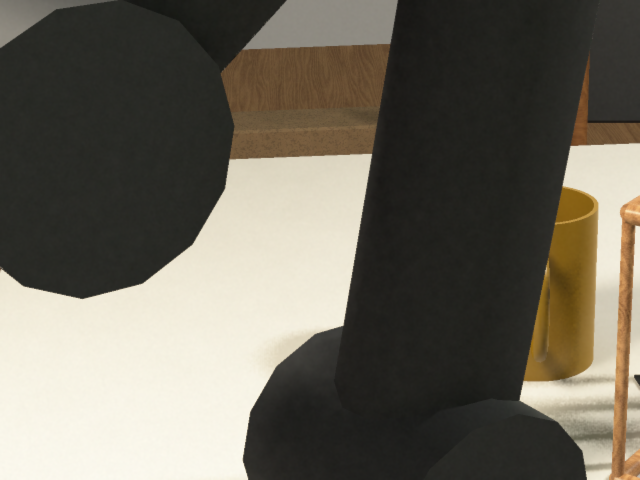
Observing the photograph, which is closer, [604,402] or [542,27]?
[542,27]

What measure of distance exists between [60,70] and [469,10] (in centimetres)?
13.5

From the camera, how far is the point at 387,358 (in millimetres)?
490

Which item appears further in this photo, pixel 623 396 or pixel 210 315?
pixel 210 315

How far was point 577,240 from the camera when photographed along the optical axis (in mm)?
962

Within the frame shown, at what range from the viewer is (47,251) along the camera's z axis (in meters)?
0.41

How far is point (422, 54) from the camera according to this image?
1.545ft

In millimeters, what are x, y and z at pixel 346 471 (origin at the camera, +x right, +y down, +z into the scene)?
(9, 78, 492)

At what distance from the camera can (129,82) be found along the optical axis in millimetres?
411

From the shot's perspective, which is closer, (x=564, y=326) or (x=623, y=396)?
(x=623, y=396)

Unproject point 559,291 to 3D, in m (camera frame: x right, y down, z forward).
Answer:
(0.158, 0.034, 0.969)

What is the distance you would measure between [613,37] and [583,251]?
3.341 ft

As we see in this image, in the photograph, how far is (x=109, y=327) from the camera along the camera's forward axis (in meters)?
1.10

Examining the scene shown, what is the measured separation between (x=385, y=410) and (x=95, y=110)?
15.2 centimetres

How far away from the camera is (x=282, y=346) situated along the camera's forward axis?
3.471 feet

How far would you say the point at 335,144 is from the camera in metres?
2.30

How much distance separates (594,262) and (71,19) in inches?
25.39

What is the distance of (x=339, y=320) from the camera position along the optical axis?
109.7cm

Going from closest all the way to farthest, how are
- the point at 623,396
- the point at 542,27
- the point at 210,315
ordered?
the point at 542,27, the point at 623,396, the point at 210,315

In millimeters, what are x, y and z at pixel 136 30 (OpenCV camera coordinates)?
(-51, -58, 407)

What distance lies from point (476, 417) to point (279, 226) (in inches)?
32.09

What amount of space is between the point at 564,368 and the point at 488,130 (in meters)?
0.55

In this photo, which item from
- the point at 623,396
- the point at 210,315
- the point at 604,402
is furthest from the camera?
the point at 210,315
